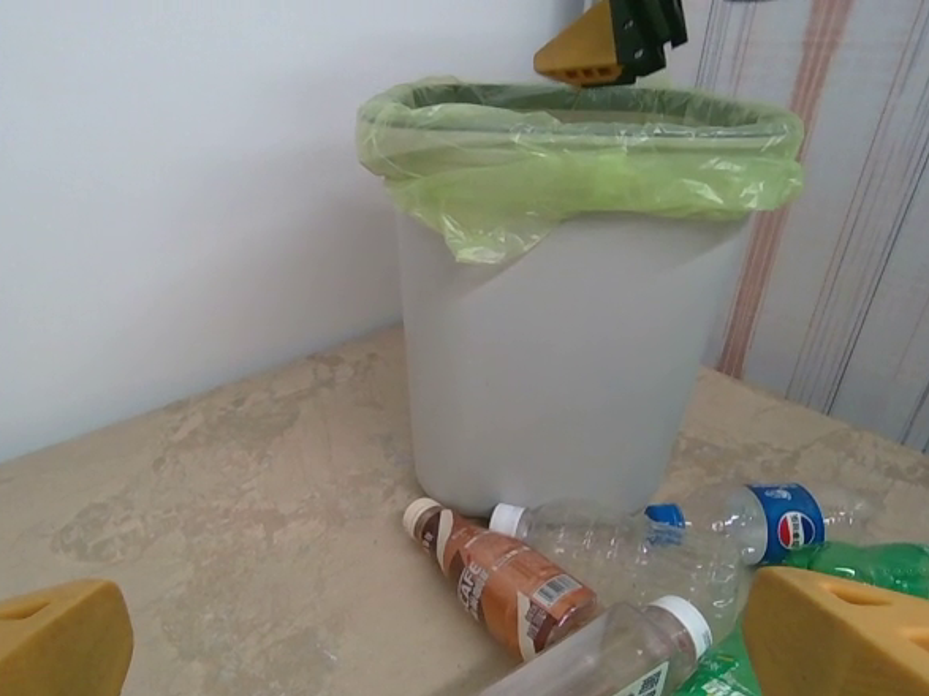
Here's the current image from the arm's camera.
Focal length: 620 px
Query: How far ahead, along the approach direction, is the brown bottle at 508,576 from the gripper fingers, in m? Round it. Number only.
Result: 0.21
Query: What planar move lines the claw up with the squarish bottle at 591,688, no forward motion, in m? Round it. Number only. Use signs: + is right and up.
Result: (+0.08, -0.21)
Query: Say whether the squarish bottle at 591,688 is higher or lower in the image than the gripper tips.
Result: lower
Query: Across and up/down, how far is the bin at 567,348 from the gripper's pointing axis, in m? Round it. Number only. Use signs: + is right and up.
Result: (+0.09, -0.08)
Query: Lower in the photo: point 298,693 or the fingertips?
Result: point 298,693
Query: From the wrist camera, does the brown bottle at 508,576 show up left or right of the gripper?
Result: right
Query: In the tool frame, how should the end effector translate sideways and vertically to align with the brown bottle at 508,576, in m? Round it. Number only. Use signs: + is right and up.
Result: (+0.05, -0.20)
